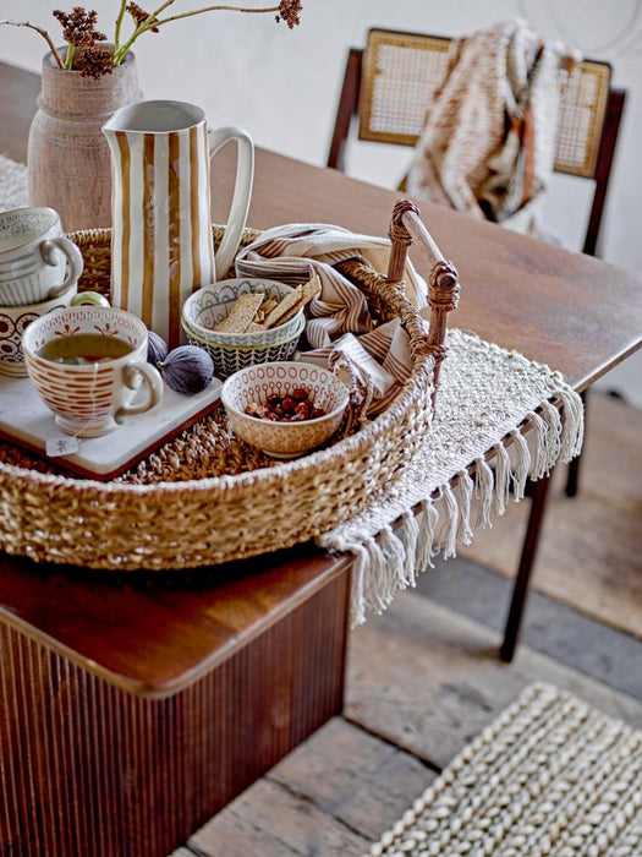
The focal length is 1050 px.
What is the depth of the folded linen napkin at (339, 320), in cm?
91.4
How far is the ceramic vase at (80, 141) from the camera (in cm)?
100.7
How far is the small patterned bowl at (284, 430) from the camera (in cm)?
78.2
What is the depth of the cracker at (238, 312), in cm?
86.4
